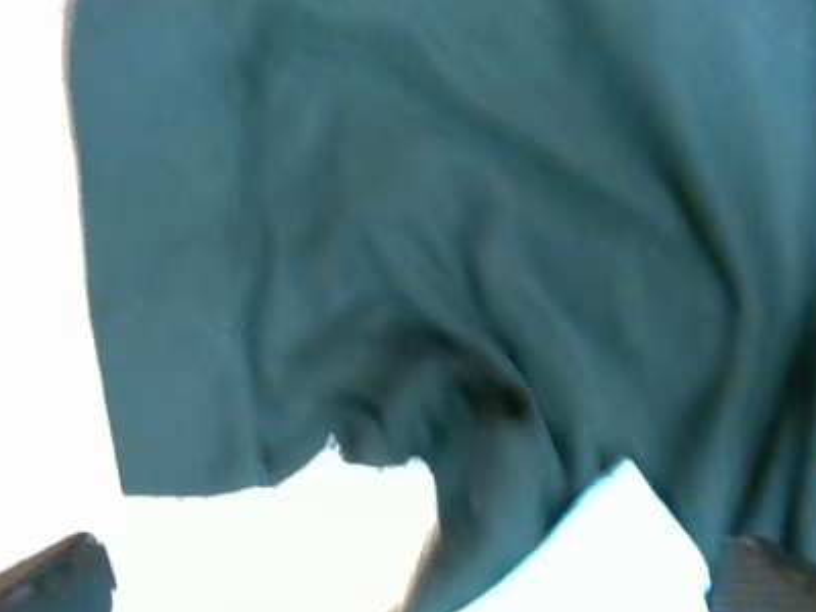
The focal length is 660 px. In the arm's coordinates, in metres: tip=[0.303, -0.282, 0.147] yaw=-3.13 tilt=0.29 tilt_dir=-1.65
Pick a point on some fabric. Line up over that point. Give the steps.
Fabric: pixel (539, 219)
Spot straight below the gripper: (405, 366)
Offset right in the picture ≈ 0.049 m
Offset up in the picture ≈ 0.054 m
Picture right, in the arm's axes = (cos(yaw), sin(yaw)) = (cos(-3.13), sin(-3.13)) = (-1.000, -0.012)
Picture up, in the arm's axes = (-sin(yaw), cos(yaw)) = (0.012, -1.000)
Move = offset right × picture right + offset up × picture up = 0.049 × (-1.000, -0.012) + 0.054 × (0.012, -1.000) = (-0.048, -0.055) m
Goal = tip + move = (0.303, -0.282) + (-0.048, -0.055) = (0.255, -0.337) m
Length of the move = √((-0.048)² + (-0.055)²) = 0.073 m
Lined up before the move (within 0.02 m)? 0.073 ≥ 0.02, so no
